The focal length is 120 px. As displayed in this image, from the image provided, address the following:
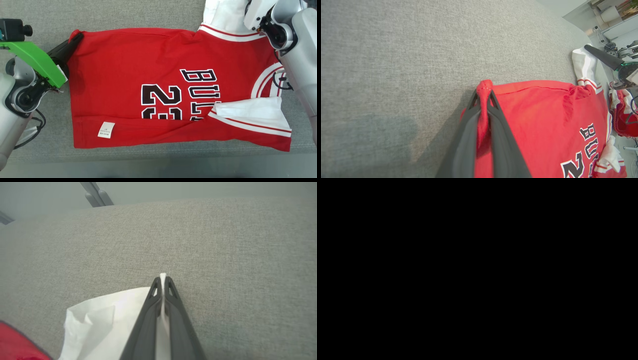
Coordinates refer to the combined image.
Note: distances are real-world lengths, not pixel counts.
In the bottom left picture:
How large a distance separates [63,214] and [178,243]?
0.275 m

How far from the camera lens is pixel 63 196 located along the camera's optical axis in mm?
575

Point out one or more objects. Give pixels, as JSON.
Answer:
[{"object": "white sleeve", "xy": [108, 320]}]

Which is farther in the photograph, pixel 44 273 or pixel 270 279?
pixel 44 273

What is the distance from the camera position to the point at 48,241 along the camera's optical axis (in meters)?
0.208

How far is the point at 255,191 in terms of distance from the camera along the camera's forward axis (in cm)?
36.3

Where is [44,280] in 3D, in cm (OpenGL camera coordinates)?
(-15.4, -1.5, -15.9)

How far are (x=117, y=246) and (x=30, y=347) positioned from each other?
0.144 metres

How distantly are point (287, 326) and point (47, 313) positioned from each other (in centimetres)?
22.9

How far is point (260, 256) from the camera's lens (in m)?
0.119

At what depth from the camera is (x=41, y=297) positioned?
0.478ft

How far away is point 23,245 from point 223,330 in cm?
35.4

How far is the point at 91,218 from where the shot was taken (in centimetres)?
21.8

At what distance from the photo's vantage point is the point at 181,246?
14.3 centimetres

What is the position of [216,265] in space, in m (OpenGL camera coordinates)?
(0.058, 0.005, -0.122)

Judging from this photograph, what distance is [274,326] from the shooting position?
8.9 cm

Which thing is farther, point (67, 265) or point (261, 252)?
point (67, 265)

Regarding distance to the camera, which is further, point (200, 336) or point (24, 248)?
point (24, 248)
